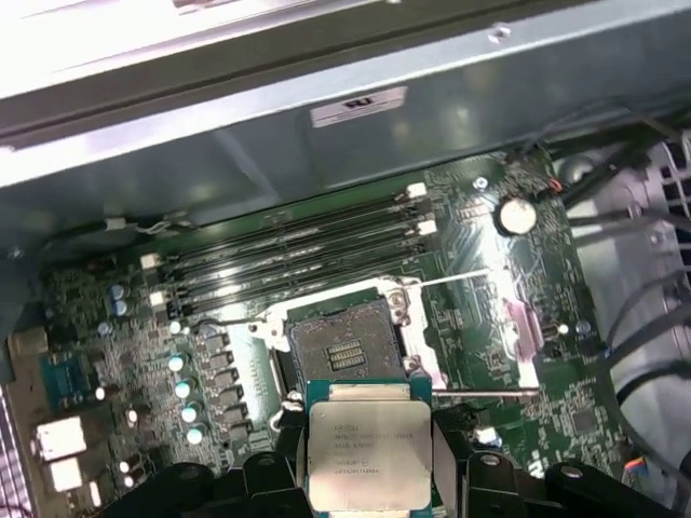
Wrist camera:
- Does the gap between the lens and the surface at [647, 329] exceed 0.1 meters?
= Yes
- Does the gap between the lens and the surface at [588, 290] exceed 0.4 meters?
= No
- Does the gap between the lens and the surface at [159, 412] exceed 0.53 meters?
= No
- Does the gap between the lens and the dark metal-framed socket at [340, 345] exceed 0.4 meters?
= No
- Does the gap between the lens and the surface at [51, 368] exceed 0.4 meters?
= No
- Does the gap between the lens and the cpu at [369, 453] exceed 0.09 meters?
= Yes
